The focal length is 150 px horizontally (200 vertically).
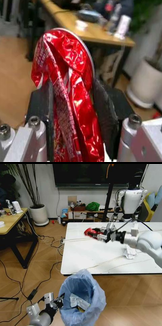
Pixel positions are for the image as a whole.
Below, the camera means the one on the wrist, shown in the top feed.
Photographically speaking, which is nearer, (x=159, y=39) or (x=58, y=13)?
(x=58, y=13)

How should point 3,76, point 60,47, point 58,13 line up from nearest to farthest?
point 60,47 → point 58,13 → point 3,76

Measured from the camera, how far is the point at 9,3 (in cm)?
249.8

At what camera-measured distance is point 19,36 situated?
2444mm

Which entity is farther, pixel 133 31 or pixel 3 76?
pixel 133 31

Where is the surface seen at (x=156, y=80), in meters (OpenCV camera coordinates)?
(0.977, 0.001, 2.177)

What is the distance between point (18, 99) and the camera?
1570 millimetres

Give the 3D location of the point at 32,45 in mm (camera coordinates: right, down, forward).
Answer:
(-678, -365, 2046)

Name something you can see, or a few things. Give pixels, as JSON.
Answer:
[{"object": "wrapper", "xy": [67, 115]}]

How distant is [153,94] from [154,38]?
72.3 centimetres

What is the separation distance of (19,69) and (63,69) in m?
1.952

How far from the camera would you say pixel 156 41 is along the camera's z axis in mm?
2580

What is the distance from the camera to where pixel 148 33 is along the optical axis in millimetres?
2681

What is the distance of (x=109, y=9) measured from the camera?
1703 mm

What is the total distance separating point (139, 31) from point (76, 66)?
293.0 centimetres

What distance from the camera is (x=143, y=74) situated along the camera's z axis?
222.1 centimetres

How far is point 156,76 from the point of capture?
215.0 centimetres

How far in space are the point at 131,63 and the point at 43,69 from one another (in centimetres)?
294.1
